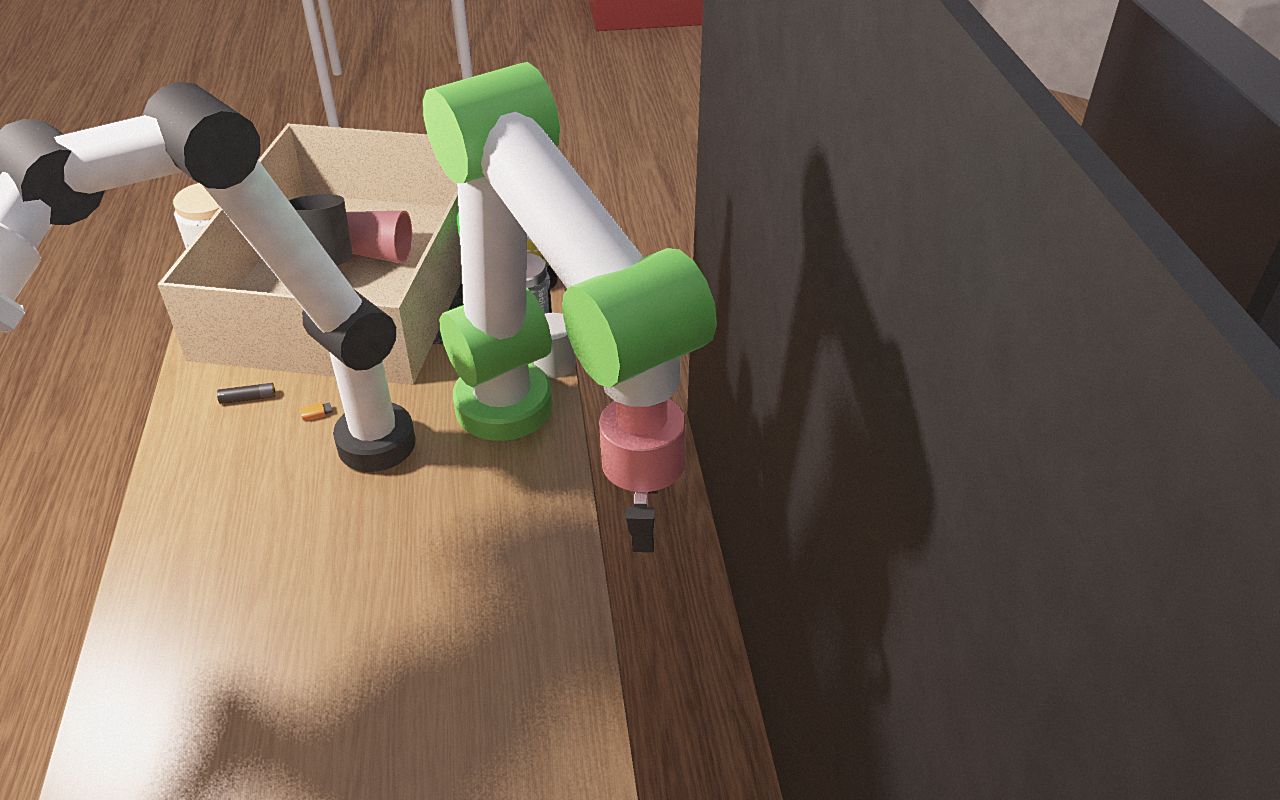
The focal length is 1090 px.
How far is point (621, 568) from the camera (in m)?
1.898
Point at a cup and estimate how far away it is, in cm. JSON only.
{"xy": [381, 234], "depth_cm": 148.6}
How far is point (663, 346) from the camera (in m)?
0.880
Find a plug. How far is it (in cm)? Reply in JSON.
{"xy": [315, 411], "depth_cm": 129.8}
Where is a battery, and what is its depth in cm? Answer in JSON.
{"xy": [246, 393], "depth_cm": 131.6}
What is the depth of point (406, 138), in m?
1.575
